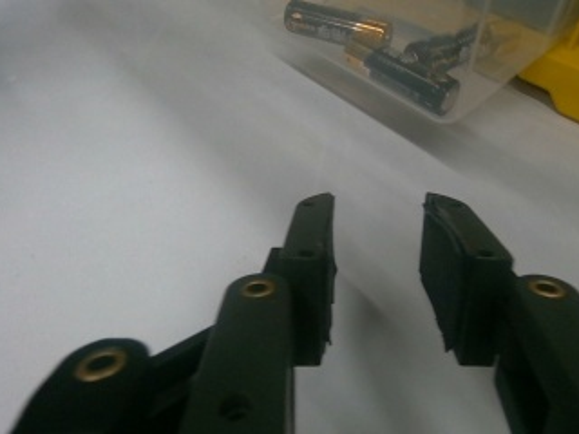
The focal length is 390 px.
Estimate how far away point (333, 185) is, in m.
0.159
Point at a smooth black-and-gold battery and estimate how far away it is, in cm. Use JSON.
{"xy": [313, 20], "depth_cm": 17.3}
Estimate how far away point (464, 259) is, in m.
0.076
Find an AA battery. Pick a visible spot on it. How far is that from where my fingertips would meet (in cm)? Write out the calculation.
Where the fingertips would meet: pixel (377, 239), depth ≈ 11.2 cm
AA battery: pixel (426, 85), depth ≈ 14.1 cm
Forward = object depth - fingertip depth = 14.1 - 11.2 = 2.9 cm
Right of the fingertips ≈ 2.0 cm
Down from the fingertips ≈ -5.4 cm
Straight-line distance = sqrt(forward^2 + right^2 + down^2) = sqrt(2.9^2 + 2.0^2 + (-5.4)^2) = 6.4 cm
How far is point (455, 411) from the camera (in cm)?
10.8
